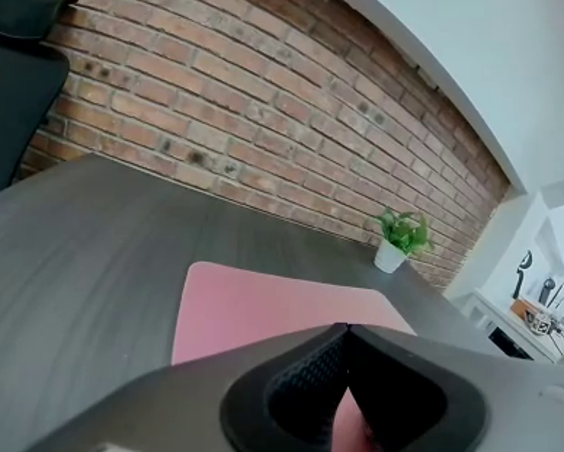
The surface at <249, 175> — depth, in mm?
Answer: 663 mm
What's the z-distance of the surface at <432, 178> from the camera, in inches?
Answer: 30.0 in
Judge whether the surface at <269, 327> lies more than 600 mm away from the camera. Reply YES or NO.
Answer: NO
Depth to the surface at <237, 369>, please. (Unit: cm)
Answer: 7.0 cm
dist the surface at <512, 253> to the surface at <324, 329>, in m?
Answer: 1.544 m
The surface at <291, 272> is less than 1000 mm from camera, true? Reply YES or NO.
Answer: YES
